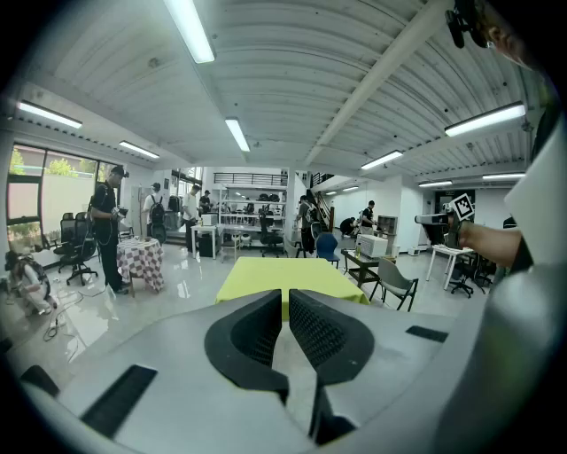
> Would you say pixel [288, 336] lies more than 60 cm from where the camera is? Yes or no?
yes
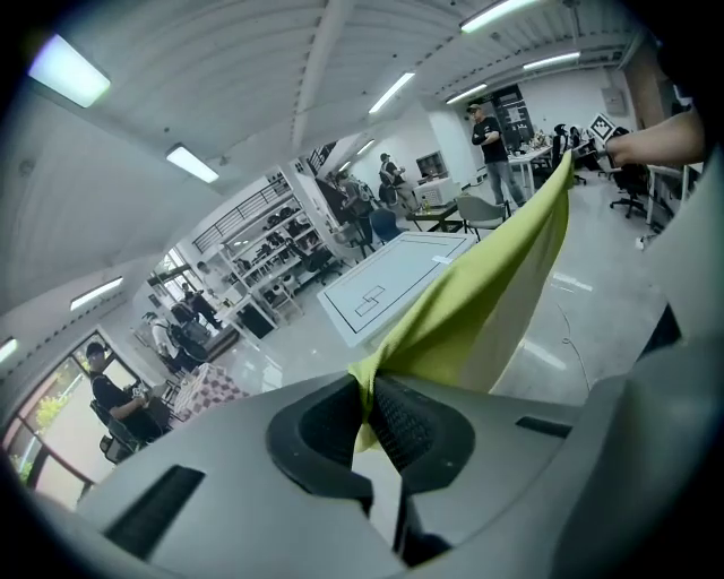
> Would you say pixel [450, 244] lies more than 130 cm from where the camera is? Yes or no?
no
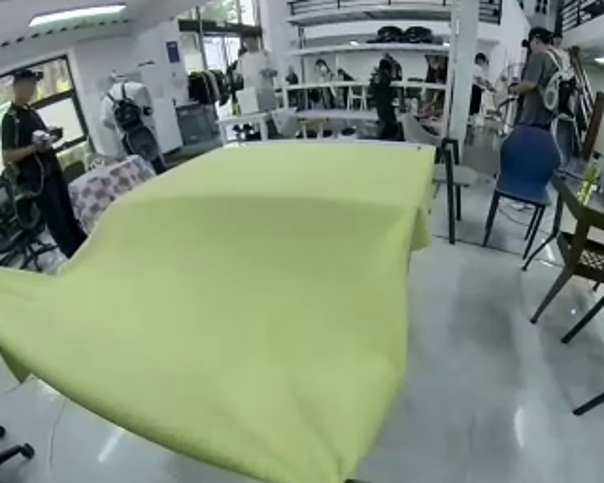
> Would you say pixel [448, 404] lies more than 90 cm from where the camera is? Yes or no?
yes
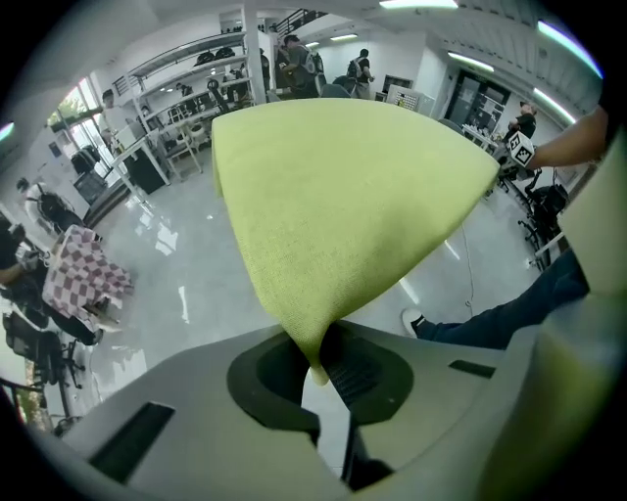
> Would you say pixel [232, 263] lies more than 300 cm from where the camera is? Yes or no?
no
